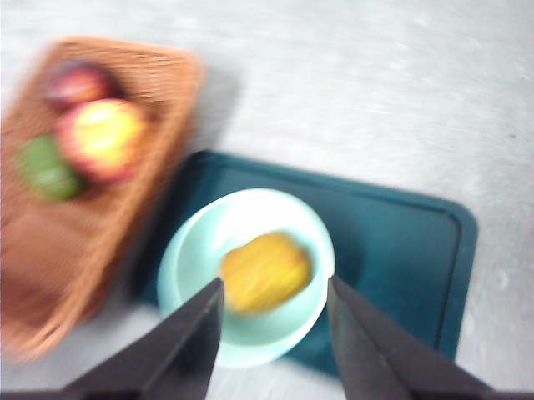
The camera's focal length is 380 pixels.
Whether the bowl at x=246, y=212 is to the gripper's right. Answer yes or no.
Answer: no
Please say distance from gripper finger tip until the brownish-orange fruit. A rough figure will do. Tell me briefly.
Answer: Something like 15 cm.
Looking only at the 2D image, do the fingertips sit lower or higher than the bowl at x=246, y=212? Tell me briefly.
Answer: In the 2D image, the fingertips appear lower than the bowl at x=246, y=212.
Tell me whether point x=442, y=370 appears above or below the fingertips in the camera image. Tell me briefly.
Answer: Point x=442, y=370 appears below the fingertips in the camera image.
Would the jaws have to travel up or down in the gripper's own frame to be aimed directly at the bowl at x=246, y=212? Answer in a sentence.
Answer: It's down in the gripper's frame.
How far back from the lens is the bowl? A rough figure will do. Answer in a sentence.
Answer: I'd say 30 cm.
